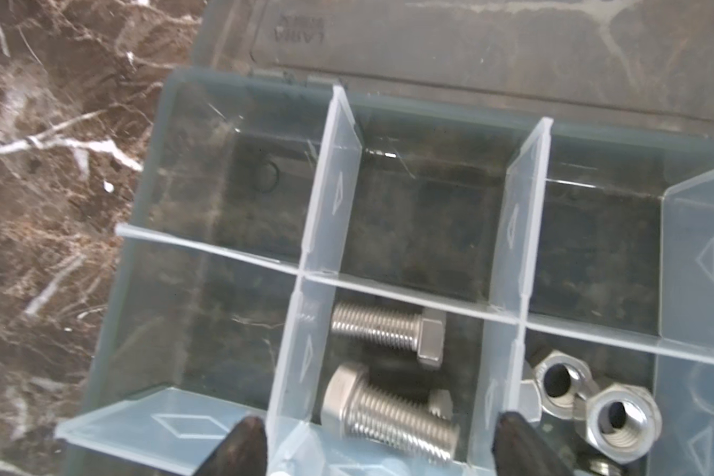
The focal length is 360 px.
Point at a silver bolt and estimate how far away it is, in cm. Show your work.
Location: (362, 411)
Endpoints: (325, 394), (457, 426)
Size in the image = sqrt((457 - 325)^2 + (426 - 394)^2) = 136 px
Physical size: about 5.6 cm
Depth = focal length * physical size / size in the image = 360 * 5.6 / 136 = 14.8 cm
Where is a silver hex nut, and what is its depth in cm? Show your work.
Location: (618, 415)
Endpoints: (582, 436), (658, 409)
Size in the image = sqrt((658 - 582)^2 + (436 - 409)^2) = 81 px
Physical size: about 3.0 cm
Depth = focal length * physical size / size in the image = 360 * 3.0 / 81 = 13.3 cm
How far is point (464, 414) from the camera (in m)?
0.161
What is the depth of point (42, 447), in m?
0.182
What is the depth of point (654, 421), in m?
0.134
